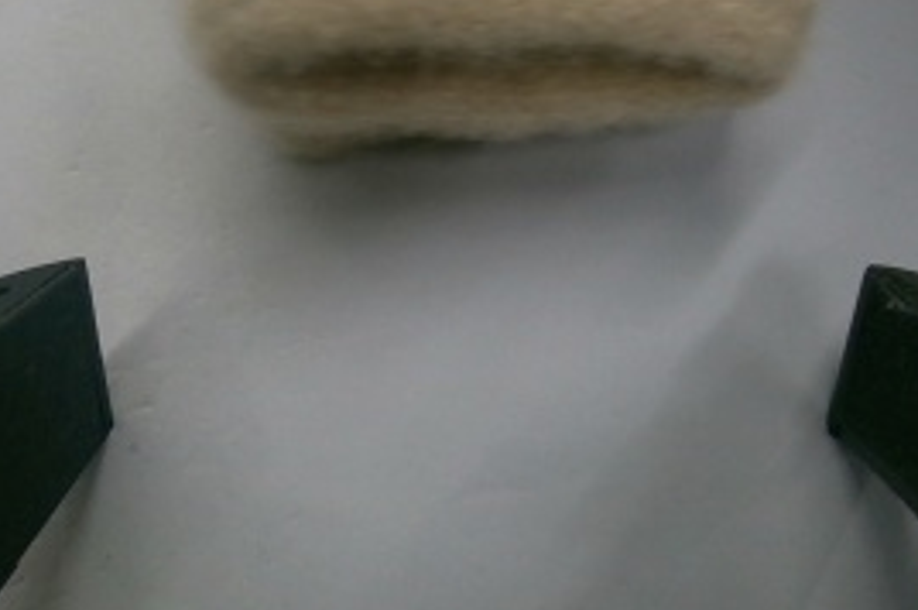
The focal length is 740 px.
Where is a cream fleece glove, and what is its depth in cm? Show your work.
Pixel: (474, 18)
Opposite edges: (193, 23), (806, 23)
Apparent span = 806 - 193 = 613 px
Real span ≈ 6.7 cm
Depth = focal length · real span / apparent span = 740 · 6.7 / 613 = 8.1 cm
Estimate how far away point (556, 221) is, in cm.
10.7
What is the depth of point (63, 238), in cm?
10.4
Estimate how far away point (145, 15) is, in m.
0.121
